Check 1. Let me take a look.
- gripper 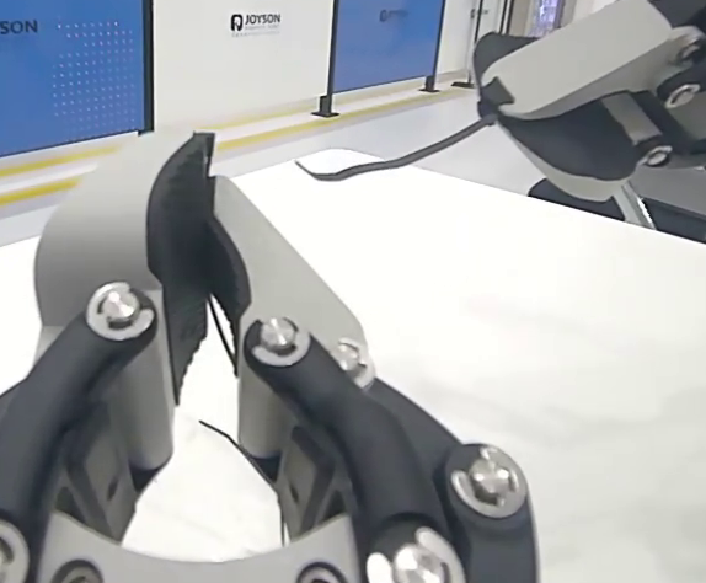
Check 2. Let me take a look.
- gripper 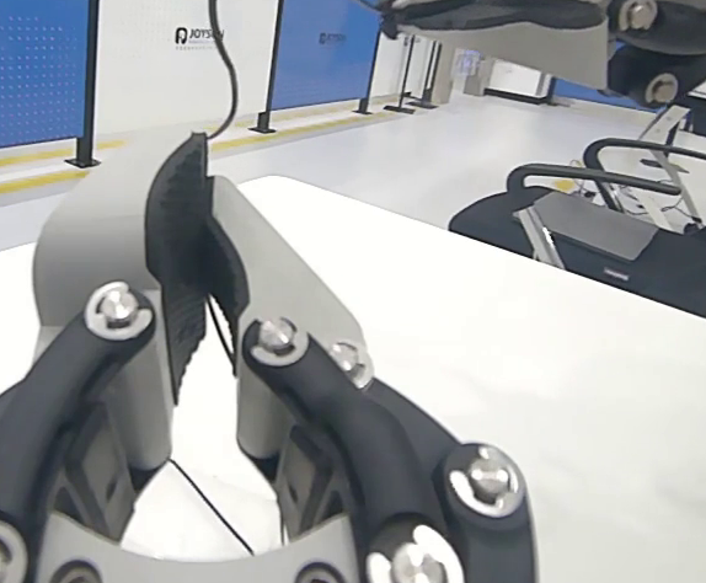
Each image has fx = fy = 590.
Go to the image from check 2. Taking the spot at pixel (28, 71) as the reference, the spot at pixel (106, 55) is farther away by 370 mm.
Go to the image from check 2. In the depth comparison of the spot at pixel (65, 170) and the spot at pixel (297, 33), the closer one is the spot at pixel (65, 170).
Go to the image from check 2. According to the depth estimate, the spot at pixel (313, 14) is 3470 mm from the camera.
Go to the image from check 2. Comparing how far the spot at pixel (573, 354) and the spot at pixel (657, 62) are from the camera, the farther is the spot at pixel (573, 354).
